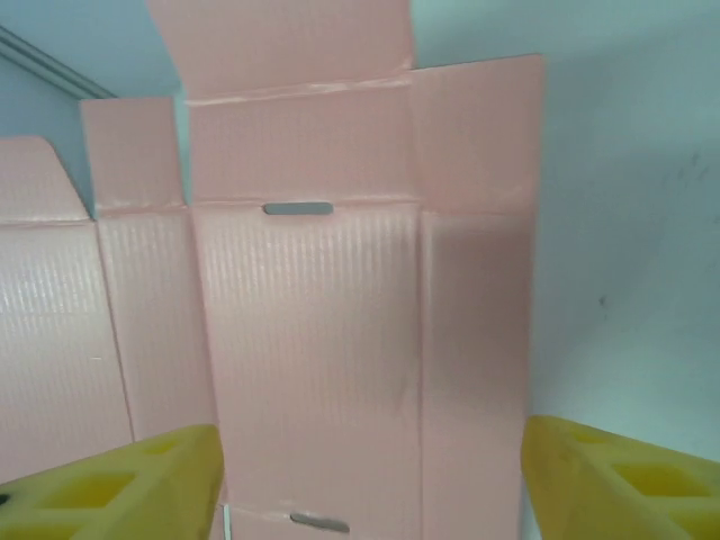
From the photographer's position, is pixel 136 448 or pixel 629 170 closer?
pixel 136 448

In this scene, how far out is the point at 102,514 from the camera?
0.060 metres

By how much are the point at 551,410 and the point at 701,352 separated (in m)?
0.061

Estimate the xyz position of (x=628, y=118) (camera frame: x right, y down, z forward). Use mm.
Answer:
(131, -74, 214)

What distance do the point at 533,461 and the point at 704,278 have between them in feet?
0.454

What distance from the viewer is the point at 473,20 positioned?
11.81 inches

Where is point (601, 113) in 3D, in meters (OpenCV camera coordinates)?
(0.123, -0.080, 0.223)

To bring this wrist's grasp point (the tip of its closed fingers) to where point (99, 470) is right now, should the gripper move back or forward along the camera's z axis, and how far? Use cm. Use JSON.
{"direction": "back", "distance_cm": 2.1}

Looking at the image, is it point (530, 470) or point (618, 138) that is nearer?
point (530, 470)

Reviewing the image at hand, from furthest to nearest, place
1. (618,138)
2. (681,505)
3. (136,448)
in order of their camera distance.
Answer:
(618,138) > (136,448) > (681,505)

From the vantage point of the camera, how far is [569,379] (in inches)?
7.56

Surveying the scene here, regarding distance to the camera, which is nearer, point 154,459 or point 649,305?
point 154,459

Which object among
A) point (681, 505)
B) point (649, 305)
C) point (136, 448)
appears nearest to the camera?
point (681, 505)

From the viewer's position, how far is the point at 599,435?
81 millimetres

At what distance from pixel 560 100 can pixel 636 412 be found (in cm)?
16.4

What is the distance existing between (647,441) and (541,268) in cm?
8.5

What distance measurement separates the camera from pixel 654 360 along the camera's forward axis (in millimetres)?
176

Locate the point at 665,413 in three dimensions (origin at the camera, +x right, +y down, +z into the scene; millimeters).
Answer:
(117, 55, 168)

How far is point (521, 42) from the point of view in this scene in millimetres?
269

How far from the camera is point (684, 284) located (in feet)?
0.584

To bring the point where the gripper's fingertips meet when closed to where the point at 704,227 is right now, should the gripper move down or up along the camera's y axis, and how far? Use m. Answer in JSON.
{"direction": "up", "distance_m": 0.053}

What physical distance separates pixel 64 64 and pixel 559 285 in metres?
0.736

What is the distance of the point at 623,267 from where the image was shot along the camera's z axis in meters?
0.194

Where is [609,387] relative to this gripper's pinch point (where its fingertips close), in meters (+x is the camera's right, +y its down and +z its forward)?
(0.102, 0.013, 0.088)

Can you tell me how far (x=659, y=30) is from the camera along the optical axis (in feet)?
0.718

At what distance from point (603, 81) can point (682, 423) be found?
0.169m

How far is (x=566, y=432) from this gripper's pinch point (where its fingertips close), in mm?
39
